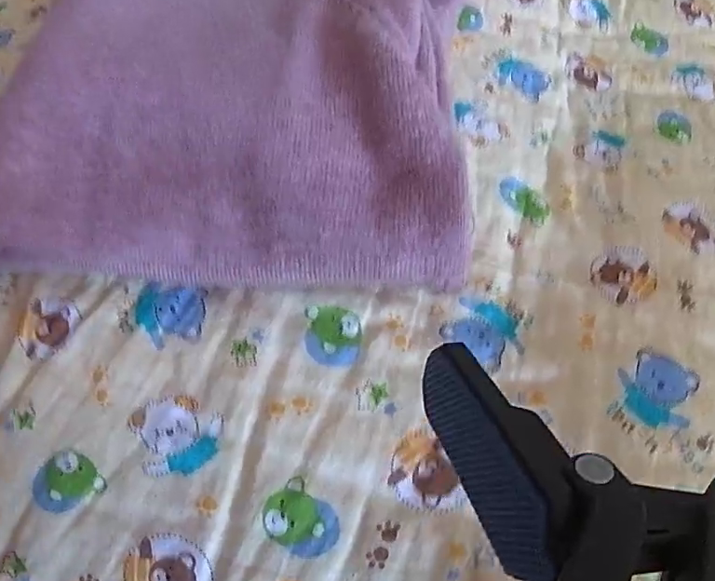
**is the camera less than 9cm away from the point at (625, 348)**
no

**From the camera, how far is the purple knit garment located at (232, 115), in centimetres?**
Estimated at 21cm.

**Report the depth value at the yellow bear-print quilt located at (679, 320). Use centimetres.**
The yellow bear-print quilt located at (679, 320) sits about 22cm away.

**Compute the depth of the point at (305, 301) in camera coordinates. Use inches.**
9in or so.

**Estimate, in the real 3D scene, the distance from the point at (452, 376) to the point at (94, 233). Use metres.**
I get 0.16m.

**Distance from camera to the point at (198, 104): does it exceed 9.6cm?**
yes

